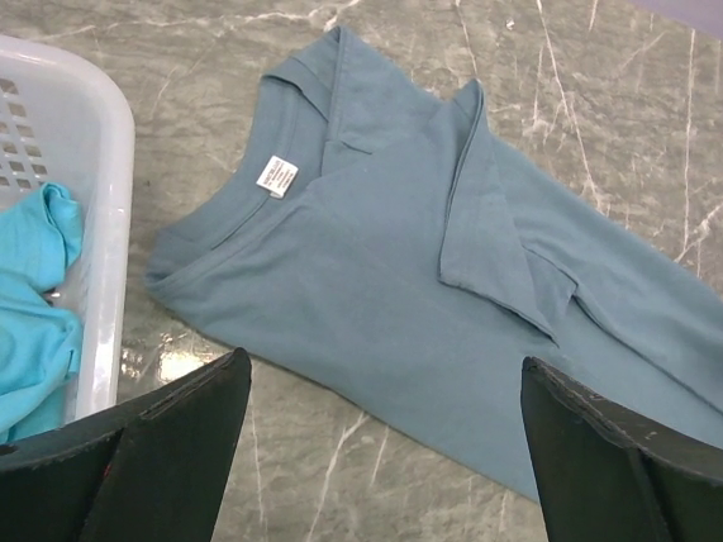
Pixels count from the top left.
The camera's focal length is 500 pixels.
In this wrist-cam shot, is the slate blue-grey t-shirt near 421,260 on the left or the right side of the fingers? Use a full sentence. To reach the slate blue-grey t-shirt near 421,260, the hand has to go right.
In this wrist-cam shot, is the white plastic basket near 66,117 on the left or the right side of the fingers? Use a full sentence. To reach the white plastic basket near 66,117, the hand has to go left.
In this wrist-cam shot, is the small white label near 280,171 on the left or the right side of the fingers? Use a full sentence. To reach the small white label near 280,171, the hand has to go left.
